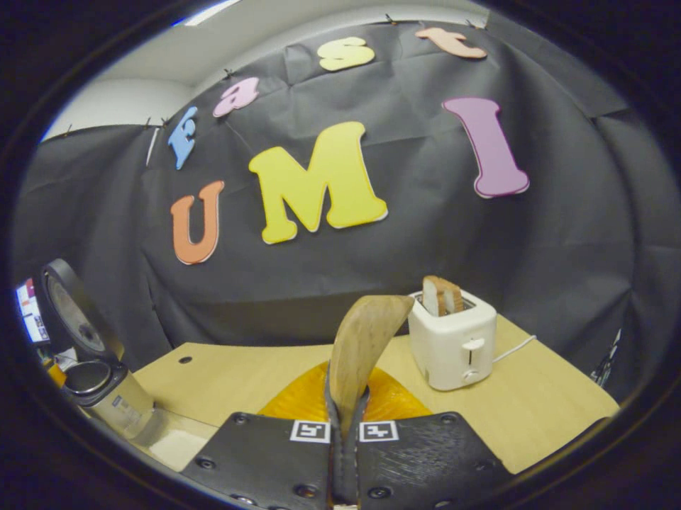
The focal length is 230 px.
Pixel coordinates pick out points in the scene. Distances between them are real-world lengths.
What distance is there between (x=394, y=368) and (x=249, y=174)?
72.2 cm

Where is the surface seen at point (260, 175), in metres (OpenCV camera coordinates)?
(-0.234, -0.273, 0.631)

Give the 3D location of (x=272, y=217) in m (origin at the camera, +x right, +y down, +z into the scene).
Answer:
(-0.192, -0.125, 0.634)

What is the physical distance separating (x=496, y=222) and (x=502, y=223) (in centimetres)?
1.6

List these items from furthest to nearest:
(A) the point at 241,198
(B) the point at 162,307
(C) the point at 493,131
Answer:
(B) the point at 162,307 > (A) the point at 241,198 > (C) the point at 493,131

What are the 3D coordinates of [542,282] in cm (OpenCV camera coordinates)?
(53.5, 6.8, 44.4)

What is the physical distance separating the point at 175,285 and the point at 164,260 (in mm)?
146

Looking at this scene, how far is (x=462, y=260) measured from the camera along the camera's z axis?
51.0 centimetres

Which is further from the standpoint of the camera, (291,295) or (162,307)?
(162,307)

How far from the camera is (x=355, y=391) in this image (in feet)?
0.29

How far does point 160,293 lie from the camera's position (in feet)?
2.78

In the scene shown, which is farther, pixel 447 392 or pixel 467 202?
pixel 467 202

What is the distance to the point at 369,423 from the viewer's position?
0.06 meters

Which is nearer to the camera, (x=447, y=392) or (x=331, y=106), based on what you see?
(x=447, y=392)

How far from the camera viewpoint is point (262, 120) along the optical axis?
0.62 metres

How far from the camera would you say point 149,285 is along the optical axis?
85.2 centimetres

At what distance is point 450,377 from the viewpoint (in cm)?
30.3

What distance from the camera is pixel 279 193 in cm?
61.8

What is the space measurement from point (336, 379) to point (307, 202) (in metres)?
0.56

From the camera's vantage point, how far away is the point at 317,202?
23.07 inches

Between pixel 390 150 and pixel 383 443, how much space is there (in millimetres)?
594

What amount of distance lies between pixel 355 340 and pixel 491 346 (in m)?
0.34

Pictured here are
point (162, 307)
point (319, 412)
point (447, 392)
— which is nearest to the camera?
point (319, 412)
